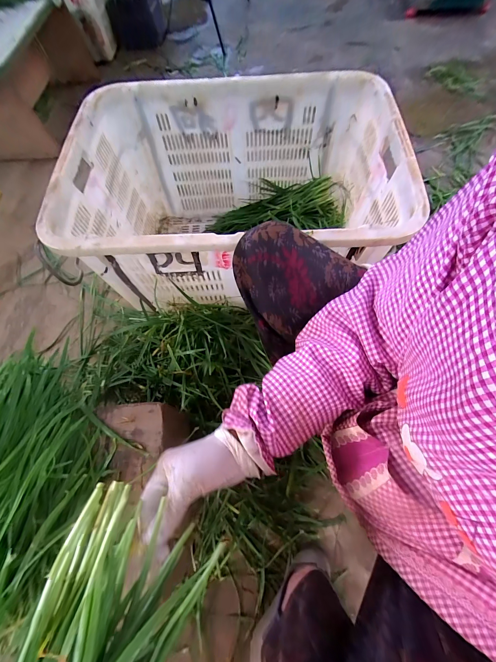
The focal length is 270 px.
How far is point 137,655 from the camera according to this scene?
0.593 ft

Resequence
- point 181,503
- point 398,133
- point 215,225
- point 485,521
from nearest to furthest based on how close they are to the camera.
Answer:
point 485,521 → point 181,503 → point 398,133 → point 215,225

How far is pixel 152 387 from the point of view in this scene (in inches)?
27.46

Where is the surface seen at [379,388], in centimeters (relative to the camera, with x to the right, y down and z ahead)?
(16.3, 7.1, 33.9)

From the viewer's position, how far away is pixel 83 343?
0.767 metres

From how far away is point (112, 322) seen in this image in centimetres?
77.2

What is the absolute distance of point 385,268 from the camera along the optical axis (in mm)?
327

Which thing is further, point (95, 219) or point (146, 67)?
point (146, 67)

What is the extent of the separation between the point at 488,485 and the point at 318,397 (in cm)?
15.5

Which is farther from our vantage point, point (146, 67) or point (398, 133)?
point (146, 67)

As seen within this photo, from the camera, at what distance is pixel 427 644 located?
239mm

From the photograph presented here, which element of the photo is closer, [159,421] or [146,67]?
[159,421]

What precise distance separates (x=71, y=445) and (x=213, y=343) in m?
0.321

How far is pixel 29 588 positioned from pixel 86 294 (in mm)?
678

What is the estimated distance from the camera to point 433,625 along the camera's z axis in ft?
0.817

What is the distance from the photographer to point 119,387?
0.707 metres

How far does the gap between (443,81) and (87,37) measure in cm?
151.9

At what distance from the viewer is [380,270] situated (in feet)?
1.084

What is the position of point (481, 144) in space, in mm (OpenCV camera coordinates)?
(865, -692, 1014)

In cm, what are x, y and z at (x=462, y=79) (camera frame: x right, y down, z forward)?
(95.8, -112.2, 121.8)

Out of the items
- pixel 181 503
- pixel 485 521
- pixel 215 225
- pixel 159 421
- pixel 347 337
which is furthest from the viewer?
pixel 215 225

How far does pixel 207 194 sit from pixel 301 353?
766mm

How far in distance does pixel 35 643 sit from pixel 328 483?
56.0 cm
